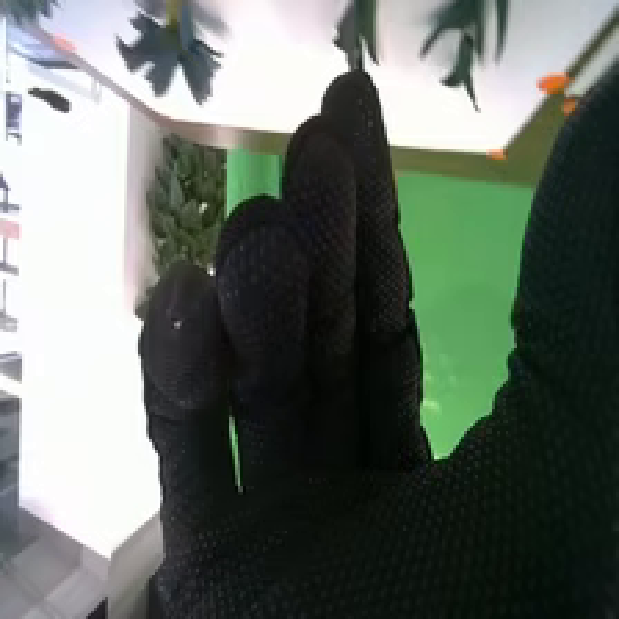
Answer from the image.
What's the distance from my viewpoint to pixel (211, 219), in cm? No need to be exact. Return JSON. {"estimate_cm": 291}
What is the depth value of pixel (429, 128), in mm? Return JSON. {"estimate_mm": 216}
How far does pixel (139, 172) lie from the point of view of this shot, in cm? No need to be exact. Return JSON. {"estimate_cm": 273}
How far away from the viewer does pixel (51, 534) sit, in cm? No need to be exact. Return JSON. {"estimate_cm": 292}
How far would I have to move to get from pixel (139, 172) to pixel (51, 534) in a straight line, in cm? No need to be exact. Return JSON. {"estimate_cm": 211}
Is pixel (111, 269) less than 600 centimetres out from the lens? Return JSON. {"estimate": true}
